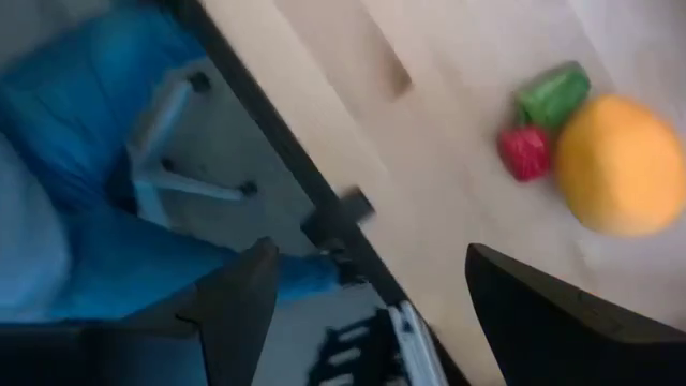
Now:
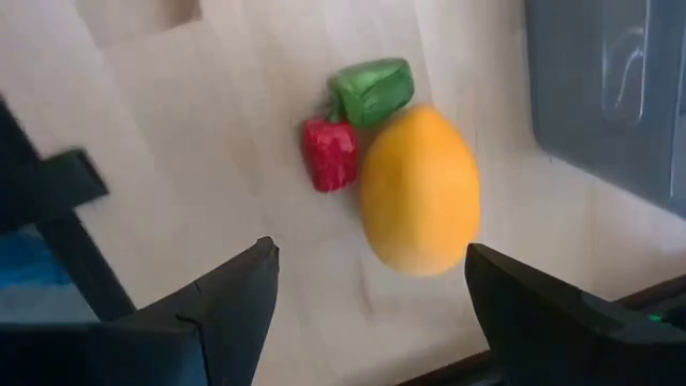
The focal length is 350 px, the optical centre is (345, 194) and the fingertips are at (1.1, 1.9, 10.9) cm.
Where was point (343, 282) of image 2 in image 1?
[556, 254]
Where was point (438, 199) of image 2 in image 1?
[634, 170]
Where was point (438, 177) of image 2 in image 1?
[629, 152]
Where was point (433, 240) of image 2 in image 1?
[637, 203]
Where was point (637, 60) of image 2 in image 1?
out of view
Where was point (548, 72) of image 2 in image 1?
out of view
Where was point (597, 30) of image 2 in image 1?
out of view
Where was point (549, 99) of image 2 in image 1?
out of view
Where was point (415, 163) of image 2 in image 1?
[603, 145]
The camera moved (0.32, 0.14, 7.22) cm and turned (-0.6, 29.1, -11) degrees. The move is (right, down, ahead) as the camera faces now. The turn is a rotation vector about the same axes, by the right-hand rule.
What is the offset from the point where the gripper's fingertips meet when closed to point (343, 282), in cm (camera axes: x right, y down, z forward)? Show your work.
Same point in image 1: (556, 254)
Lens distortion: small
Corrected for the turn = (556, 254) rotated by (0.6, -29.1, 11) degrees = (346, 260)
Parallax in y = 260 − 282 = -22 px
Pixels from centre = 260 − 194 = 66 px
Depth = (focal length × move down − pixels from centre × move ahead) ÷ parallax = (350 × 0.14 − 66 × 7.22) ÷ (-22) = (49 − 476.52) ÷ (-22) = -427.52 ÷ (-22) = 19.4 cm
Right of the camera = (x − centre x) × depth ÷ focal length = (343 − 345) × 19.4 ÷ 350 = -0.1 cm
Down from the camera = (y − centre y) × depth ÷ focal length = (282 − 194) × 19.4 ÷ 350 = 4.9 cm
Offset = (right, down, depth) − fingertips = (-0.1, 4.9, 19.4) − (1.1, 1.9, 10.9) = (-1.2, 3.0, 8.5) cm
Between the fingers? no
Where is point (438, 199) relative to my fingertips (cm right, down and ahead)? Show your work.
Same point in image 1: (634, 170)
Lens distortion: small, but there's too little parallax to triangulate reliably
Depth by eye ≈ 13.0 cm
Right of the camera = (x − centre x) × depth ÷ focal length = (438 − 345) × 13.0 ÷ 350 = 3.5 cm
Down from the camera = (y − centre y) × depth ÷ focal length = (199 − 194) × 13.0 ÷ 350 = 0.2 cm
Offset = (right, down, depth) − fingertips = (3.5, 0.2, 13.0) − (1.1, 1.9, 10.9) = (2.4, -1.7, 2.1) cm
Between the fingers? no
